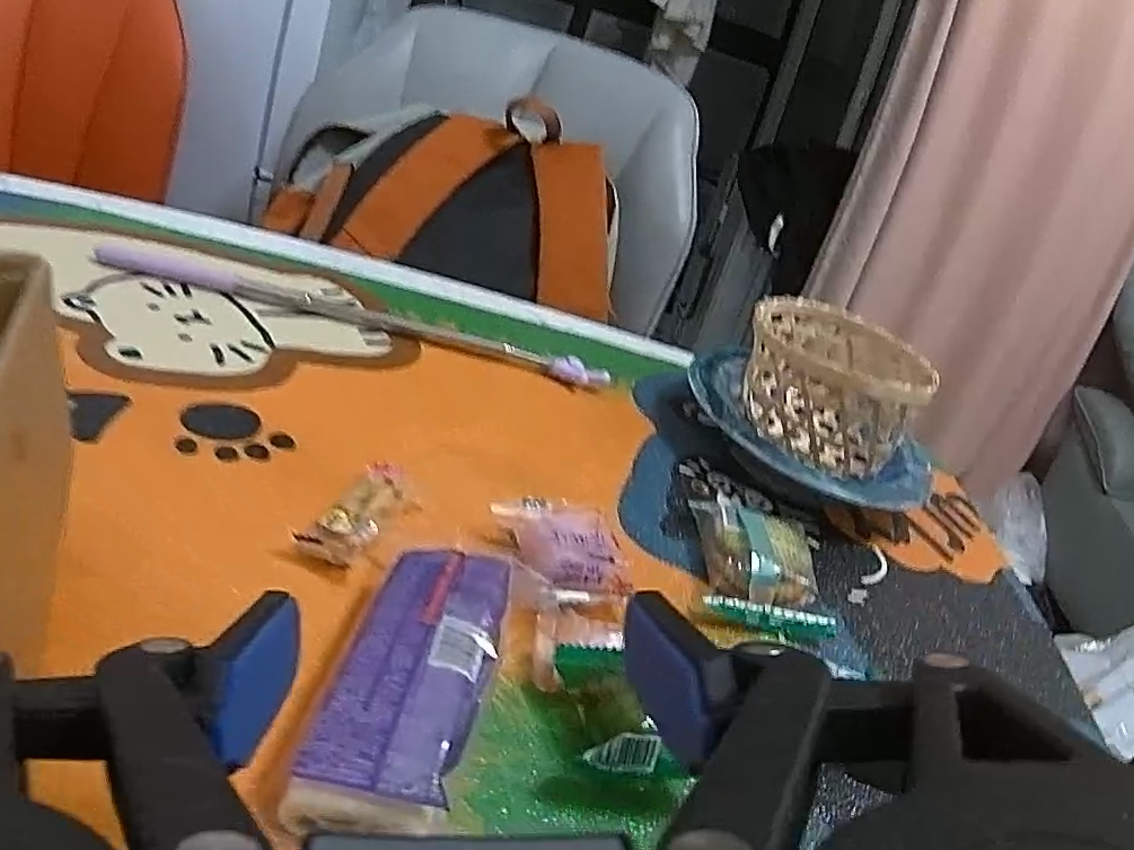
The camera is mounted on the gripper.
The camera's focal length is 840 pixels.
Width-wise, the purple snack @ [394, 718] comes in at 1.6 inches.
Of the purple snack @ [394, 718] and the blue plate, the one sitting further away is the blue plate.
